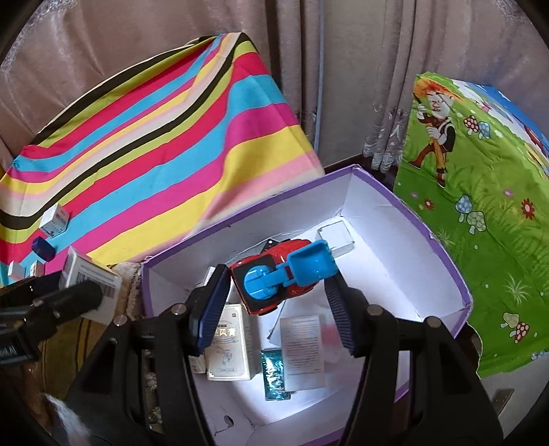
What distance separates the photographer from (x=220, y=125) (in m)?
0.291

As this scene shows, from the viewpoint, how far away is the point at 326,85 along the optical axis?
24.74 inches

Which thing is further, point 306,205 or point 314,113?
point 314,113

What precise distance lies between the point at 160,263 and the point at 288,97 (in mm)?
587

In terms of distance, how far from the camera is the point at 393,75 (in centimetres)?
61.4

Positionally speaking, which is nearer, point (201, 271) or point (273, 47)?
point (201, 271)

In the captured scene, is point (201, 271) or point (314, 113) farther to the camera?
point (314, 113)

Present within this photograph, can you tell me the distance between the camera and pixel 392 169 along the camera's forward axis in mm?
971

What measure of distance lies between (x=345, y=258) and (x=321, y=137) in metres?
0.646

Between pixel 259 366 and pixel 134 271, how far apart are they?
18.8cm

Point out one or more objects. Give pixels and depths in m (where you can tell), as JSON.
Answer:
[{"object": "green cartoon cloth", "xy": [480, 205]}, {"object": "blue scoop", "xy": [274, 281], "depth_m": 0.097}, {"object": "blue cap", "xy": [43, 248]}, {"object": "cream medicine carton", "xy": [230, 343], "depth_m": 0.199}, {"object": "teal packet", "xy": [274, 374], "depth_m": 0.194}, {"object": "small white cube", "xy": [334, 236], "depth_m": 0.288}]

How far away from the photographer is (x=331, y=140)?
2.828 feet

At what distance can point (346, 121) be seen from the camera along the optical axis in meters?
0.811

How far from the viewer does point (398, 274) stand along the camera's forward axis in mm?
264

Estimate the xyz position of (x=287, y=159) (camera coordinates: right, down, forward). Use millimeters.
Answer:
(11, -68, 258)

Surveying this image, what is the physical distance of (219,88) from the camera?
0.328m

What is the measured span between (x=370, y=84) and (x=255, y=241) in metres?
0.817

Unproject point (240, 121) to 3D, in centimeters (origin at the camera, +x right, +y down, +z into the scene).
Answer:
(-4.6, -11.3, 23.9)
